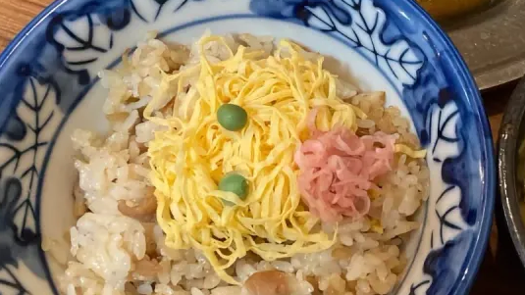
I'd like to know the width of the shredded egg strips at (240, 152). Measure in centimeters.
Answer: 7.0 cm
Could you estimate how far the shredded egg strips at (240, 152) is from the camera (centimeters)?
Answer: 29.0 cm
